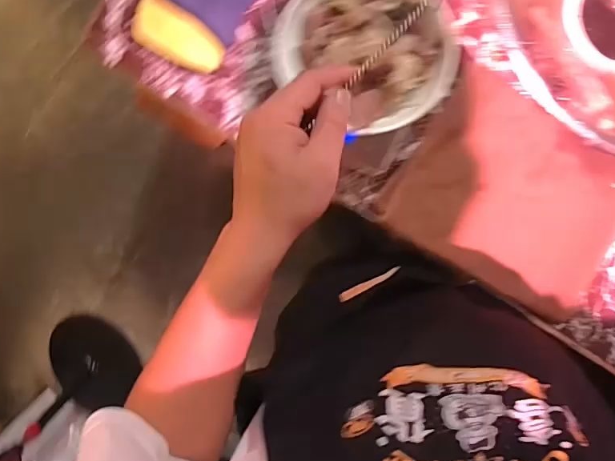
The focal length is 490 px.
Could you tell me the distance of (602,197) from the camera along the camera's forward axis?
0.540 metres

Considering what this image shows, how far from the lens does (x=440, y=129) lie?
550mm

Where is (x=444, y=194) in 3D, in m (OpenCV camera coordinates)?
(0.160, -0.044, 0.564)

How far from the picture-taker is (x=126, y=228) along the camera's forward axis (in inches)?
59.25

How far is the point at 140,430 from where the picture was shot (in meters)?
0.342

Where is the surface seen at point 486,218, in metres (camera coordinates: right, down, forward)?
(0.213, -0.016, 0.563)

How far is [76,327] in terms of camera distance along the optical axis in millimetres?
1642

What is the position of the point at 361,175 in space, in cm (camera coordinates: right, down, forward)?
(6.2, -6.4, 57.1)

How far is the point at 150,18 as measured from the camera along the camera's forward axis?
55.9cm

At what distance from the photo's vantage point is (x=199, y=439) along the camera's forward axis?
36.4 cm

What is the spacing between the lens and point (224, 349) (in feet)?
1.148

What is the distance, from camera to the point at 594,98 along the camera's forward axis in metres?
0.523
